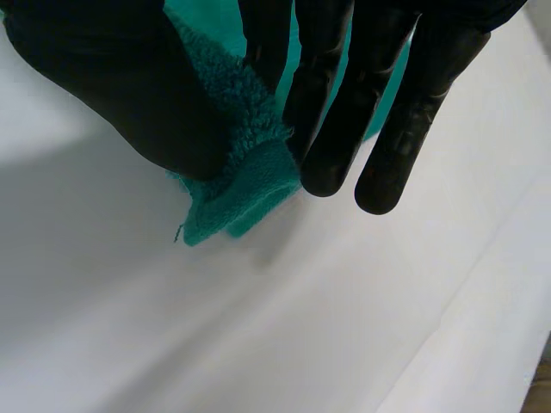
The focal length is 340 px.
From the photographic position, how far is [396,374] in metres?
0.235

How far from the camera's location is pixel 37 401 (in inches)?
5.44

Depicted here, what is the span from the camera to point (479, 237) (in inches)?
12.53

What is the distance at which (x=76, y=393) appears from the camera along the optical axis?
145 mm

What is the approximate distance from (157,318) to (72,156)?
86mm

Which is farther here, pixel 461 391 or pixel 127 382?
pixel 461 391

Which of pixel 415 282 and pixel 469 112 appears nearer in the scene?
pixel 415 282

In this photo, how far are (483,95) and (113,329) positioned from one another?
17.05 inches

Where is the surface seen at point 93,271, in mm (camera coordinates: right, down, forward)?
(-81, 31, 153)

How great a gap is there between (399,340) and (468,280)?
0.104m

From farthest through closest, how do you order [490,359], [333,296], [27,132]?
[490,359] > [333,296] > [27,132]

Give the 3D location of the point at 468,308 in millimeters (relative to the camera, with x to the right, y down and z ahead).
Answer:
(169, 90, 289)

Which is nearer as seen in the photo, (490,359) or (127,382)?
(127,382)

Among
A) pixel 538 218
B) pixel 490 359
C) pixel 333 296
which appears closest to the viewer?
pixel 333 296

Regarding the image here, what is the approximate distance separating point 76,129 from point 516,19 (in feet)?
2.150

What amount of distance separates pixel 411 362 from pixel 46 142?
0.868ft

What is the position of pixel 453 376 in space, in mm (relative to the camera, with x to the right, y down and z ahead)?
(143, 137, 265)

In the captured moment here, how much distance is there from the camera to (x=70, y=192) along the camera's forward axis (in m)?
0.153

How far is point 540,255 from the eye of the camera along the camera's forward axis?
1.239ft

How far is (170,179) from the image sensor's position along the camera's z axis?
0.175m

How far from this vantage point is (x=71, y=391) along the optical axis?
0.145 metres

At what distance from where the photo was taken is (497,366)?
0.298m

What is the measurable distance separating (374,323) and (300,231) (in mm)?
85
